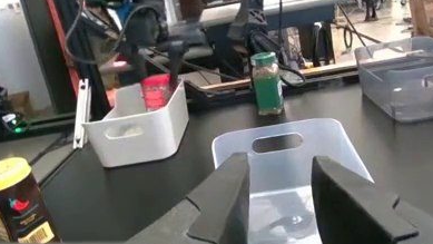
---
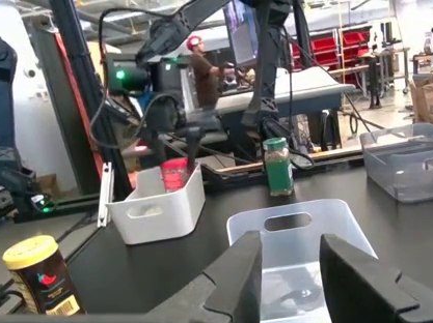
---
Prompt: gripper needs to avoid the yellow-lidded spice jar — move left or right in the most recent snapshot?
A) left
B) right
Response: B) right

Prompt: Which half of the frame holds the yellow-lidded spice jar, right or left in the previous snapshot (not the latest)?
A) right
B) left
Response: B) left

